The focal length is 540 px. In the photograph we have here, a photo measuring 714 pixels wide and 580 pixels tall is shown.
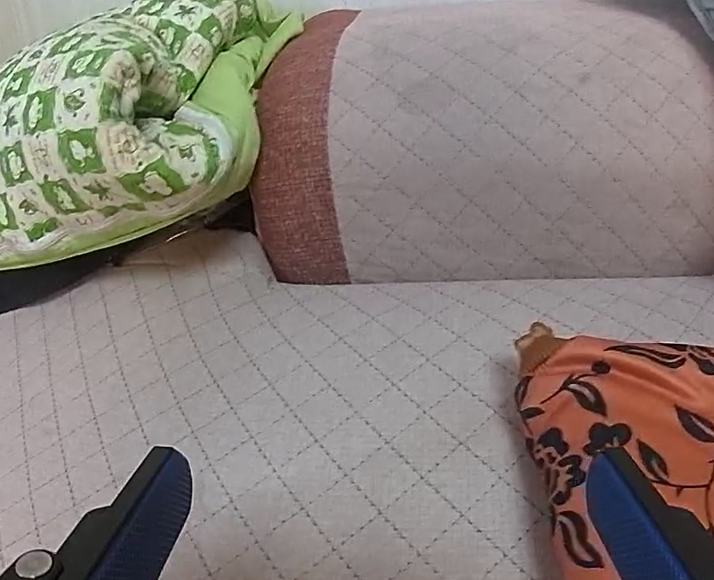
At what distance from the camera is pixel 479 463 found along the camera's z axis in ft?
1.006

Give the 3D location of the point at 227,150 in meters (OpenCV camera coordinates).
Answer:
(-0.104, -0.112, 0.414)

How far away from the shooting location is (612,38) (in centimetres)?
43.7

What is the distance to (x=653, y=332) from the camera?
1.228 feet

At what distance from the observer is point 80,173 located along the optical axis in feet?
1.239

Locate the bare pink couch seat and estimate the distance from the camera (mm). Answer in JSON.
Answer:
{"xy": [299, 403], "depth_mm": 373}

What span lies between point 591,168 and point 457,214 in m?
0.127

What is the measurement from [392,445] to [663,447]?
0.165m

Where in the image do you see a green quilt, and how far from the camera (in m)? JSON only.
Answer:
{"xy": [80, 142], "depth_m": 0.362}

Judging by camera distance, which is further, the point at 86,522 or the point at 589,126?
the point at 589,126

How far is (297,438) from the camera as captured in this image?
1.135 feet

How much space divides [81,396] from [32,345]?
0.382 ft

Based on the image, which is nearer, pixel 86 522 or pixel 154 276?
pixel 86 522

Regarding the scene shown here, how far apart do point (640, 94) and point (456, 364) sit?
0.293 metres

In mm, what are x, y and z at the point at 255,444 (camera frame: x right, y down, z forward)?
(-69, 103, 345)

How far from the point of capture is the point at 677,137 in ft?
1.316

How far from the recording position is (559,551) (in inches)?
8.70

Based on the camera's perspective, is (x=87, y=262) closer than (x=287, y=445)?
No

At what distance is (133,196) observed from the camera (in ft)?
1.303
